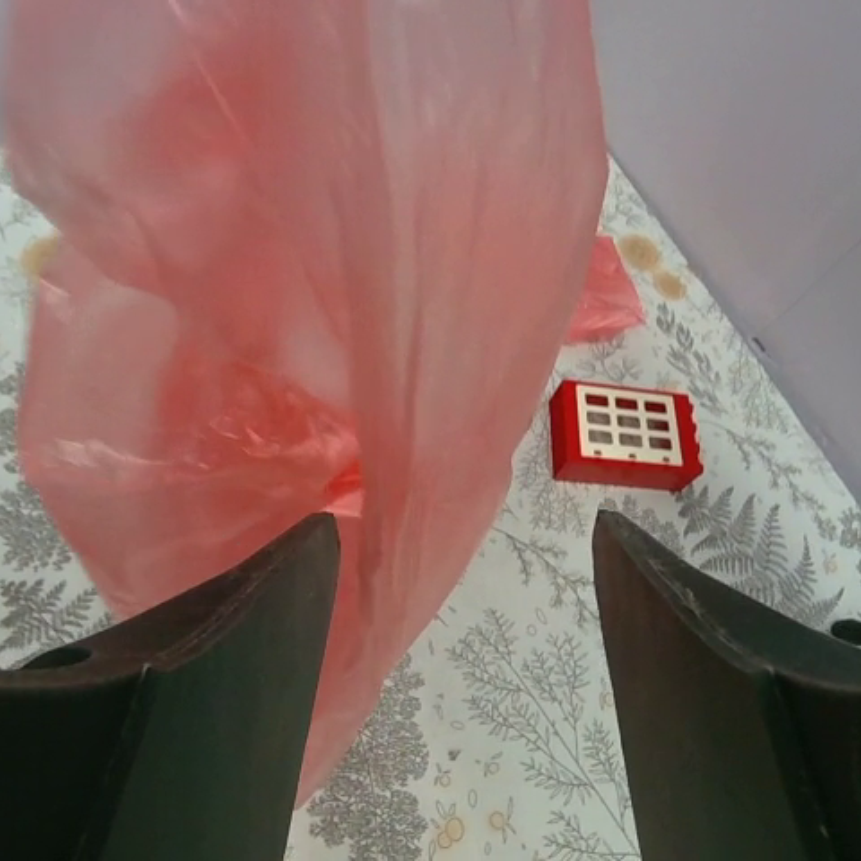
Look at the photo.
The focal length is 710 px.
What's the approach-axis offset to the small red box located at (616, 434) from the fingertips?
about 228 mm

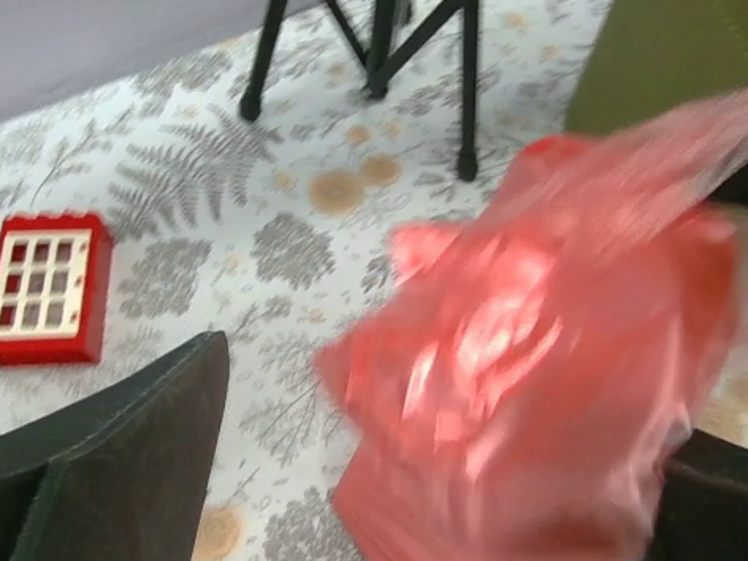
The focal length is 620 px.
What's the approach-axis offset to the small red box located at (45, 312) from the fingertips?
about 145 mm

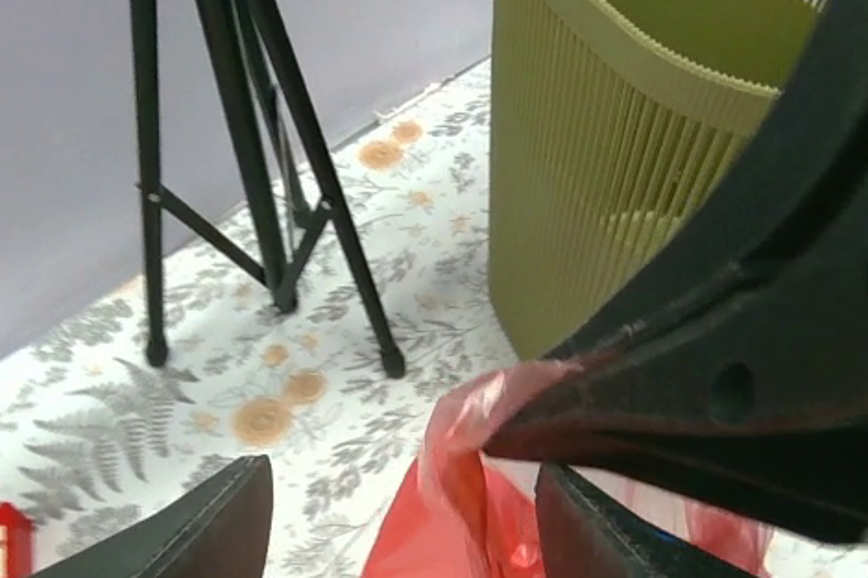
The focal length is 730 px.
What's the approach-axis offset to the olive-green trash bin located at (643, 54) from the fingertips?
about 183 mm

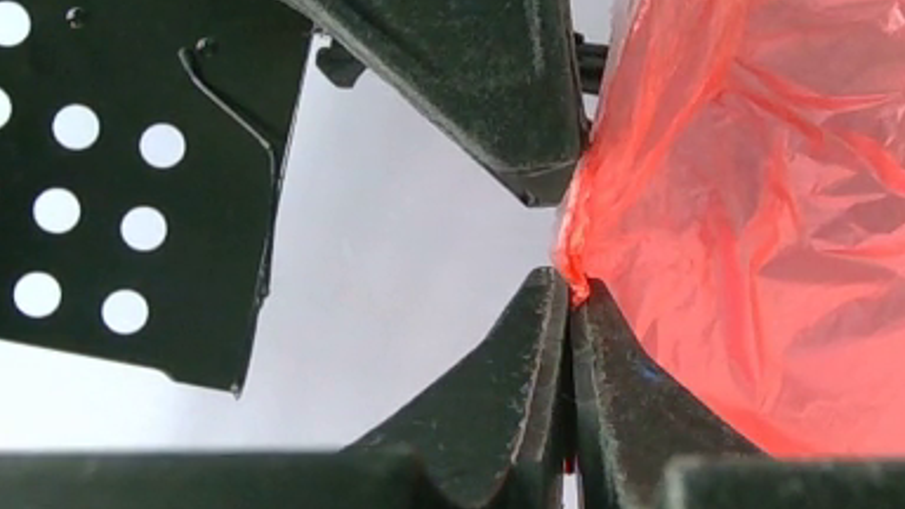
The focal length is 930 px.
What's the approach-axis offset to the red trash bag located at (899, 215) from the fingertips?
about 27 mm

